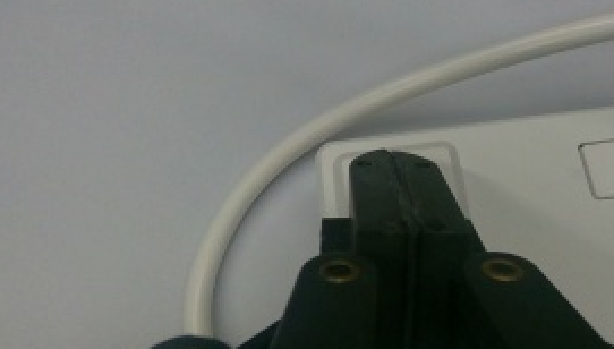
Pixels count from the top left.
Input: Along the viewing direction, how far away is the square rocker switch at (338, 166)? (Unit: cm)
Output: 10 centimetres
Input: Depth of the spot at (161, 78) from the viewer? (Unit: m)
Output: 0.16 metres
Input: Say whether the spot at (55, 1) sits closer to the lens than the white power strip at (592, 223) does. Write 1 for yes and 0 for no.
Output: 0
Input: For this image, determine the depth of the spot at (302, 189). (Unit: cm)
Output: 14 centimetres
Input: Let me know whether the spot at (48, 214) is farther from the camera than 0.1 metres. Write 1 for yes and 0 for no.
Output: 1
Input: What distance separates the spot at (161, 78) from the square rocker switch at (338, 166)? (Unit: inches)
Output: 4 inches
